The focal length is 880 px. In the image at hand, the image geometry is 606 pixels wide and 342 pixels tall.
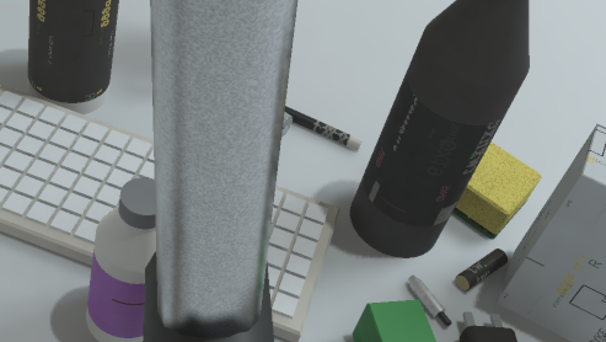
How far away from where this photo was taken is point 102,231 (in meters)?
0.54

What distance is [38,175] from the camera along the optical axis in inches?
25.97

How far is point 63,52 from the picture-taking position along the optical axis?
682 millimetres

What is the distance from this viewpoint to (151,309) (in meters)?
0.45

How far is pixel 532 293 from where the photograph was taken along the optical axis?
68.2 centimetres

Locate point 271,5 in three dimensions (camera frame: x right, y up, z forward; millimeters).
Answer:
(-11, 55, 290)

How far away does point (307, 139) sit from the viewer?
2.567 feet

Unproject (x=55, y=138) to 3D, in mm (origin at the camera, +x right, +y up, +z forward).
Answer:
(-196, 26, 689)

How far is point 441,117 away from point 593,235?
13.5cm

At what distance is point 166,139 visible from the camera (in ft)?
1.11

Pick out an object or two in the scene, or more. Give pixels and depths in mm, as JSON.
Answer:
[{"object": "battery", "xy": [481, 270], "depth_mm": 706}]

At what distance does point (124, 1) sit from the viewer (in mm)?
855
